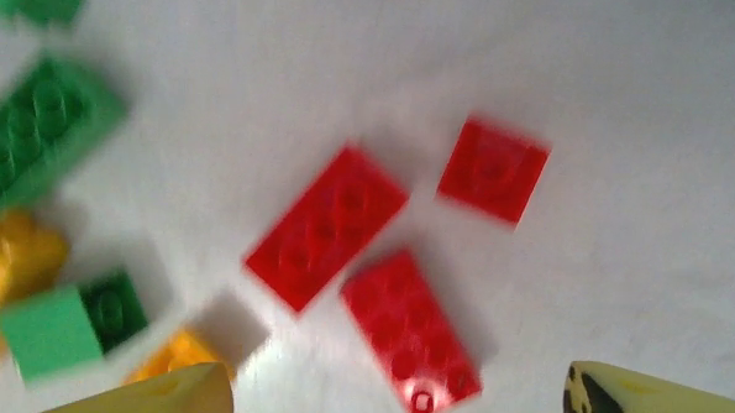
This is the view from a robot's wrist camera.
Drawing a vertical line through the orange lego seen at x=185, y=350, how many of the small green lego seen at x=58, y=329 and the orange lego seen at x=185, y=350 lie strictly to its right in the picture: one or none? none
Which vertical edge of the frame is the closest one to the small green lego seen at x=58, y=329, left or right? left
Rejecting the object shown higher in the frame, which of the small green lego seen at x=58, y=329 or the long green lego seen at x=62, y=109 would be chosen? the small green lego
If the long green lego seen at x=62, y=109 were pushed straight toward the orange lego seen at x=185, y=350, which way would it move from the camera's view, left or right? right
